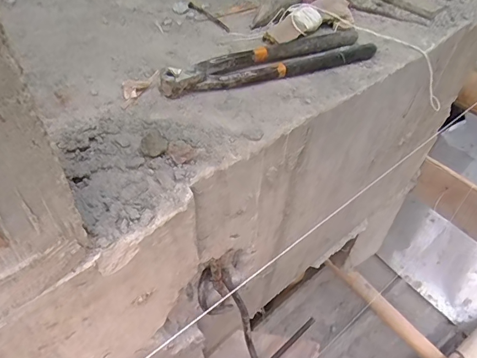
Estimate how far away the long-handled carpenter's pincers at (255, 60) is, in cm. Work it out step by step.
Opposite edges: (159, 88), (374, 44)
Real size ≈ 20.8 cm
Size in pixels = sqrt((374 - 159)^2 + (88 - 44)^2) = 219 px
Focal length ≈ 400 px
Depth = focal length * real size / size in pixels = 400 * 20.8 / 219 = 38.0 cm
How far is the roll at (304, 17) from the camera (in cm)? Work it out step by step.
Opposite edges: (298, 7), (314, 31)
Real size ≈ 3.1 cm
Size in pixels = sqrt((314 - 298)^2 + (31 - 7)^2) = 29 px
Depth = focal length * real size / size in pixels = 400 * 3.1 / 29 = 42.8 cm
